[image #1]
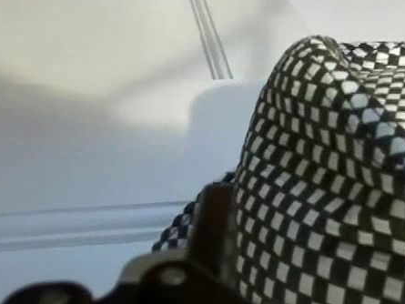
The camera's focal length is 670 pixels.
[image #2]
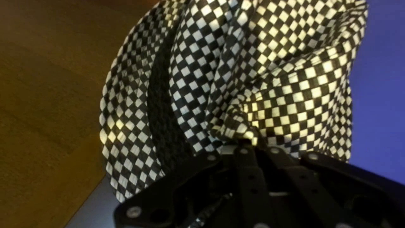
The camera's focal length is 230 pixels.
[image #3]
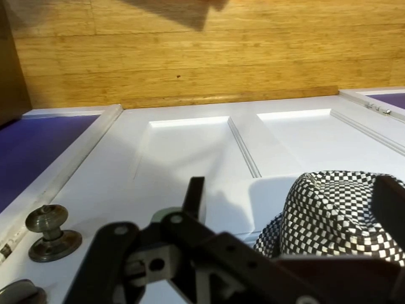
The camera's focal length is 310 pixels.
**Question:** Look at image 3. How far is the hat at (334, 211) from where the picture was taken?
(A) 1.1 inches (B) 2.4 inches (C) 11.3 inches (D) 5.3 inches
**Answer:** C

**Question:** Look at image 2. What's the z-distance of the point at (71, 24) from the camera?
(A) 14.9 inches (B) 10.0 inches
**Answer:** B

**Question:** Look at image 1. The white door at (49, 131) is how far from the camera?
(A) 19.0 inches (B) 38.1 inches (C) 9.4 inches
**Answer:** A

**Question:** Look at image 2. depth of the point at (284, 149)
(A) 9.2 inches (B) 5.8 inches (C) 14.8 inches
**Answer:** B

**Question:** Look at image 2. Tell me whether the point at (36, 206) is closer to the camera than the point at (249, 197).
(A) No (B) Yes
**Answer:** A

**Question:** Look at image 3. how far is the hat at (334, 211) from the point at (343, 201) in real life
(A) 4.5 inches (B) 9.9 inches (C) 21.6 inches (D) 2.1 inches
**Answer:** D

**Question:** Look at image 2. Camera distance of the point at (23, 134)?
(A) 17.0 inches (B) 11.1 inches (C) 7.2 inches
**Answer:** C

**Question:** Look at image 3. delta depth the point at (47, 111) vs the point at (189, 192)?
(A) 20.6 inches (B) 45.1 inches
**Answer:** B

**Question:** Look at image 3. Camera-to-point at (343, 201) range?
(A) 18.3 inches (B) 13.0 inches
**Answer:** B

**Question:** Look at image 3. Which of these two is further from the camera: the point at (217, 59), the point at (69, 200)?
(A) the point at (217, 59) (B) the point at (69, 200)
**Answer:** A

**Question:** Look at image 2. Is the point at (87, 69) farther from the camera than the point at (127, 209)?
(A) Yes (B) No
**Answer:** A

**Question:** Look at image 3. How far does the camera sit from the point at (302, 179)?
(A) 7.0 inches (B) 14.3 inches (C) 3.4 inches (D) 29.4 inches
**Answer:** B

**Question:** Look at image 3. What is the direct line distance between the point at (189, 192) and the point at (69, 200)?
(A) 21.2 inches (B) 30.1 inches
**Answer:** A

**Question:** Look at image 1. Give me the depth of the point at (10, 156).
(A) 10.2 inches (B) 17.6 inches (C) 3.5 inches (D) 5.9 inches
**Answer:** B

